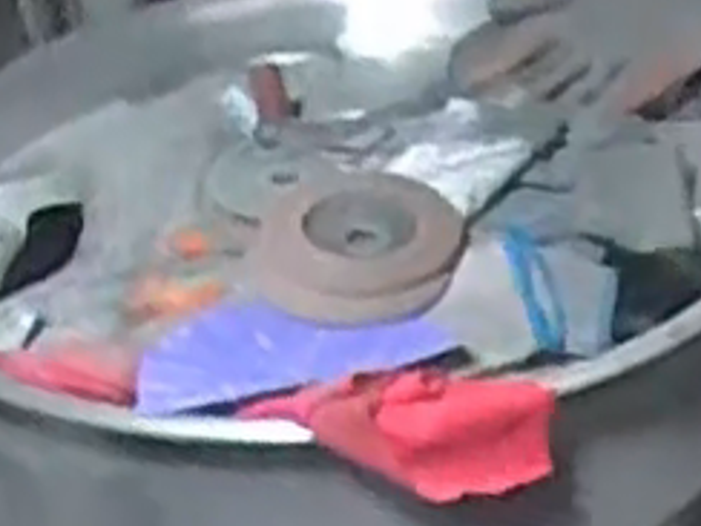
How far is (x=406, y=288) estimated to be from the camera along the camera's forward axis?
2.596 feet

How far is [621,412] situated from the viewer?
0.756 meters

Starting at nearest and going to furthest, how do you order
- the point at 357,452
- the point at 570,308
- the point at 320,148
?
the point at 357,452 → the point at 570,308 → the point at 320,148

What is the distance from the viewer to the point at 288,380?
0.734 m

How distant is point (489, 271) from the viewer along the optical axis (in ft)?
2.620

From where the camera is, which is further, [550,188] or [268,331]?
[550,188]

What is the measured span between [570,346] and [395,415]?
0.366 feet

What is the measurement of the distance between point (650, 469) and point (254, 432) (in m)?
0.201

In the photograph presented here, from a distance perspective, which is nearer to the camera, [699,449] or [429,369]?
[429,369]

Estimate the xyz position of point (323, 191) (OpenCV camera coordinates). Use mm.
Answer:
(-13, -35, 842)

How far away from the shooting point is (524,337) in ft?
2.517

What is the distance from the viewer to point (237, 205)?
32.97 inches

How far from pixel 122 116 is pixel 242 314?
299mm

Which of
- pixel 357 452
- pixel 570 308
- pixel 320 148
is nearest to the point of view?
pixel 357 452

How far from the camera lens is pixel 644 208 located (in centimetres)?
85.4

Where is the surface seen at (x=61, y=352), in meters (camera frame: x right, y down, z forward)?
(-0.135, 0.042, 0.807)

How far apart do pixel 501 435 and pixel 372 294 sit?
0.108 meters

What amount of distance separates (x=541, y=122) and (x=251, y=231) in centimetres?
17.1

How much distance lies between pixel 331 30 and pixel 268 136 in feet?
0.584

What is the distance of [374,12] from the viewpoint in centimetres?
104.0

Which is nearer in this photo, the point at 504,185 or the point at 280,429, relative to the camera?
the point at 280,429

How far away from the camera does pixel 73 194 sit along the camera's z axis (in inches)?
37.29

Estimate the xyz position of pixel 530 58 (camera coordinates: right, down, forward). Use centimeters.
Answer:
(9.7, -11.0, 93.0)
